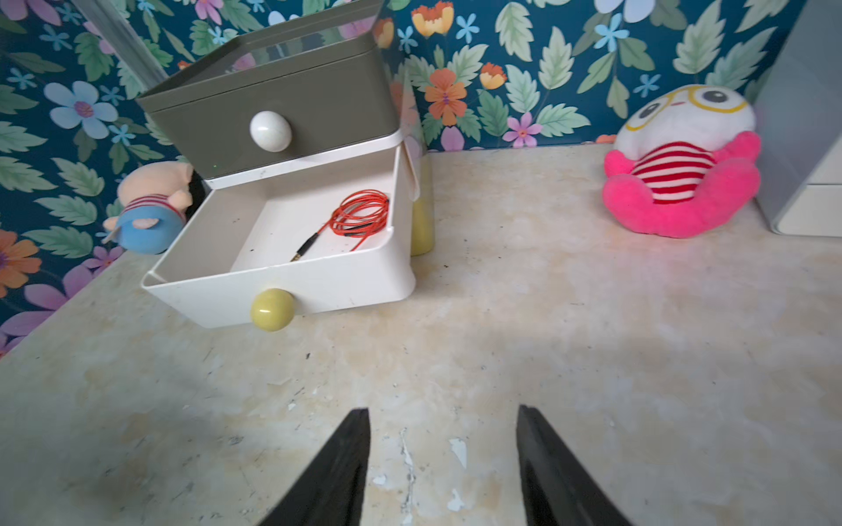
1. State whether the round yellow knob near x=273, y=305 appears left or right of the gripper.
Confirmed: left.
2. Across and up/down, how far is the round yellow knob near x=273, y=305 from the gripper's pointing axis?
It's 11.3cm left and 3.1cm down.
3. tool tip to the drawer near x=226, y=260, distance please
It's 28.4cm.
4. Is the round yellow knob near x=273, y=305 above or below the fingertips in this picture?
The round yellow knob near x=273, y=305 appears above the fingertips in the picture.
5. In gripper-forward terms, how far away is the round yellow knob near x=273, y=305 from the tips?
Still 10.4cm.
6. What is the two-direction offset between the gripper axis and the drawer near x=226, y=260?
Shift 20.6cm left and 4.3cm down.
